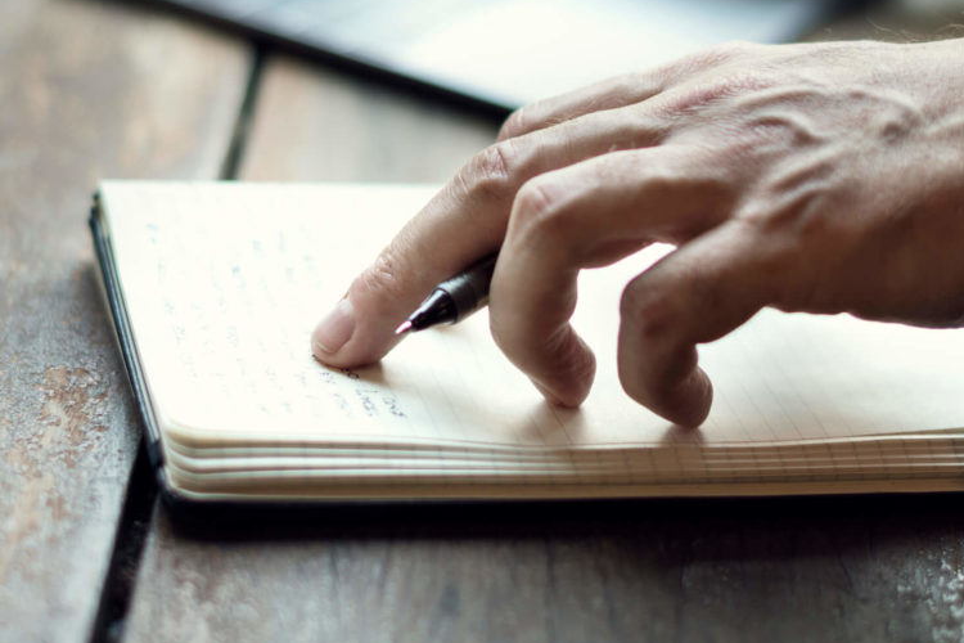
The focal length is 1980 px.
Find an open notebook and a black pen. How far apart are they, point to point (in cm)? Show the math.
Open notebook: at (481, 412), depth ≈ 42.2 cm
Black pen: at (453, 297), depth ≈ 43.2 cm
Difference across the image ≈ 2.5 cm
Depth difference = 43.2 - 42.2 = 1.0 cm
Total distance = √(difference across the image² + depth difference²) = √(2.5² + 1.0²) = 2.7 cm
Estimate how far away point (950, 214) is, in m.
0.42
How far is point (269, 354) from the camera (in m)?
0.43
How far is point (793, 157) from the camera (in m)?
0.43
